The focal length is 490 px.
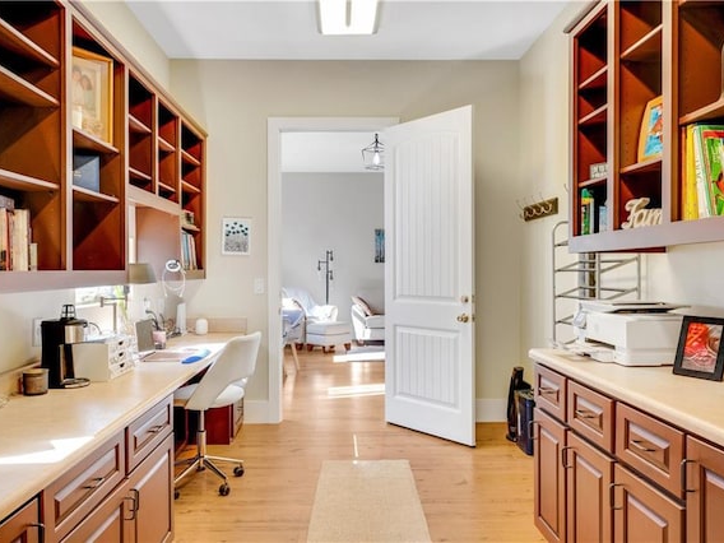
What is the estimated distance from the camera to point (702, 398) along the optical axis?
4.87 feet

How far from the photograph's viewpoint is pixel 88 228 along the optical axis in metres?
2.24

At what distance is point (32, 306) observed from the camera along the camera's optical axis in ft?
6.85

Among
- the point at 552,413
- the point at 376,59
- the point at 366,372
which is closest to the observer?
the point at 552,413

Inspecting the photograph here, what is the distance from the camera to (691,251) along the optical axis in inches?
81.8

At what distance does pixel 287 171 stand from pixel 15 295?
655cm

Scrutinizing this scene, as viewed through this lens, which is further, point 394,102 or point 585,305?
point 394,102

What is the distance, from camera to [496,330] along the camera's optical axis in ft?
13.1

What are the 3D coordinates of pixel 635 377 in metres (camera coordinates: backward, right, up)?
(-1.76, 0.97, -0.38)

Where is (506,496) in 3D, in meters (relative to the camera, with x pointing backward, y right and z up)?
(-2.73, 0.80, -1.25)

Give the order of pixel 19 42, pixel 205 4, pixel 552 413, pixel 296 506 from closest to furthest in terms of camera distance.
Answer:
pixel 19 42
pixel 552 413
pixel 296 506
pixel 205 4

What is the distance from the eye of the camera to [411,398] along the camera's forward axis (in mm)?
3781

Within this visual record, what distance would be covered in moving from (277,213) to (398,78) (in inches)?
57.7

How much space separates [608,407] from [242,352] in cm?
190

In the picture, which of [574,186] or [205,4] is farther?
[205,4]

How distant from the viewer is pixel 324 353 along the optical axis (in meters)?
7.18

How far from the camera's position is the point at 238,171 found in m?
3.93

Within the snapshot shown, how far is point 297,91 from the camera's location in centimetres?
393

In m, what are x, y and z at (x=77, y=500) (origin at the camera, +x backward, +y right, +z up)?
(-1.32, -0.78, -0.63)

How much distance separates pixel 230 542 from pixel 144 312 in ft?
5.36

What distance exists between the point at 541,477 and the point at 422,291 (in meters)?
1.70

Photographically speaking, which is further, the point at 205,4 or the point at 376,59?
the point at 376,59

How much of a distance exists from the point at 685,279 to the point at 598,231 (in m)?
0.43
